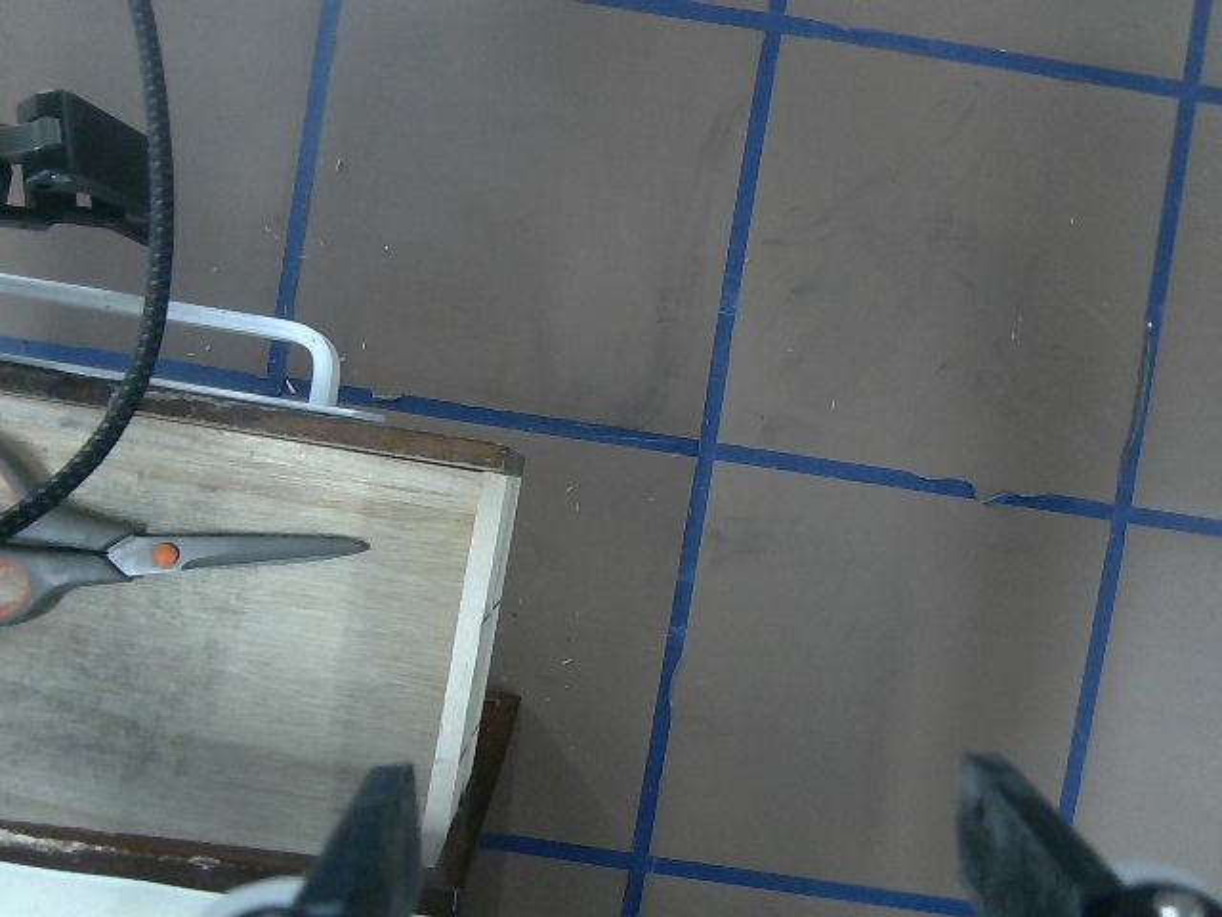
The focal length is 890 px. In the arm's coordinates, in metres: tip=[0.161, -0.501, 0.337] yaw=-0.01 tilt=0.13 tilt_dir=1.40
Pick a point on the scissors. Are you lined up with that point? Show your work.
Scissors: at (69, 549)
Where the gripper would land: (630, 579)
Error right in the image ≈ -0.234 m
Error up in the image ≈ 0.033 m
Image right, in the arm's axes = (cos(yaw), sin(yaw)) = (cos(-0.01), sin(-0.01)) = (1.000, -0.010)
Image up, in the arm's axes = (-sin(yaw), cos(yaw)) = (0.010, 1.000)
Move = error right × image right + error up × image up = -0.234 × (1.000, -0.010) + 0.033 × (0.010, 1.000) = (-0.234, 0.035) m
Goal = tip + move = (0.161, -0.501) + (-0.234, 0.035) = (-0.073, -0.466) m
Length of the move = √((-0.234)² + 0.035²) = 0.237 m
Lined up (within 0.02 m)? 0.237 ≥ 0.02, so no
